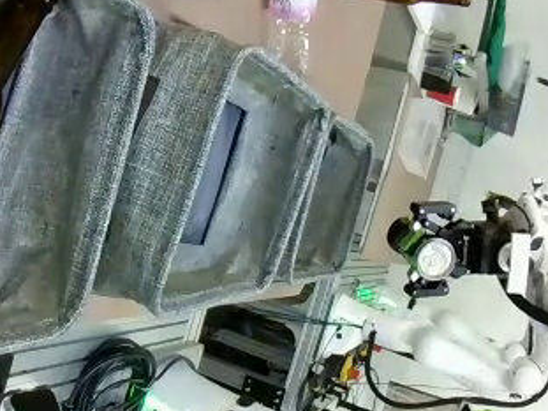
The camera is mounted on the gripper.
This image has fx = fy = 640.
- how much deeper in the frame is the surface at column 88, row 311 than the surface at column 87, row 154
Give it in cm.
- 14.5 centimetres
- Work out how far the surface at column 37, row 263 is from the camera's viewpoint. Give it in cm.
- 41.8 centimetres
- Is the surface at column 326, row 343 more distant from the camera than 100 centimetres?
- yes
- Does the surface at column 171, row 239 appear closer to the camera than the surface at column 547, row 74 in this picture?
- yes
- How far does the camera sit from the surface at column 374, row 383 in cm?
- 251.1 centimetres
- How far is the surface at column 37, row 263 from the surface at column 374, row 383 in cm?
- 227.4 centimetres
